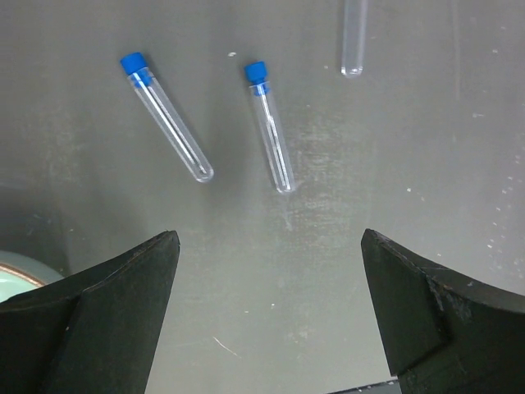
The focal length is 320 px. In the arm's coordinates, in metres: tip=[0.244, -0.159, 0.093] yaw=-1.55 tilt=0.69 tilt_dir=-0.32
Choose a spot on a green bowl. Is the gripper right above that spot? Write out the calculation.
Green bowl: at (16, 279)
Spot straight below the gripper: (239, 200)
Offset right in the image ≈ -0.113 m
Offset up in the image ≈ -0.015 m
Image right, in the arm's axes = (cos(yaw), sin(yaw)) = (cos(-1.55), sin(-1.55)) = (0.021, -1.000)
Image up, in the arm's axes = (-sin(yaw), cos(yaw)) = (1.000, 0.021)
Move = offset right × image right + offset up × image up = -0.113 × (0.021, -1.000) + (-0.015) × (1.000, 0.021) = (-0.017, 0.113) m
Goal = tip + move = (0.244, -0.159) + (-0.017, 0.113) = (0.227, -0.046) m
Distance to move = √((-0.017)² + 0.113²) = 0.114 m
Lined up (within 0.02 m)? 0.114 ≥ 0.02, so no
